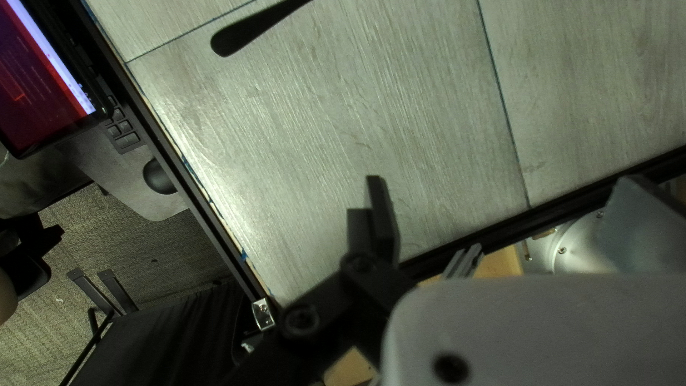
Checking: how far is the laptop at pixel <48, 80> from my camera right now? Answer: 34.1 cm.
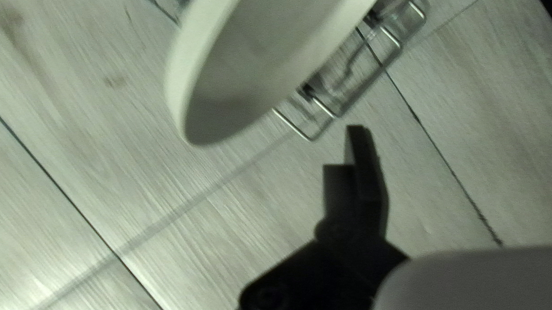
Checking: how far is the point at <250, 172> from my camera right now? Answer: 45.2 cm.
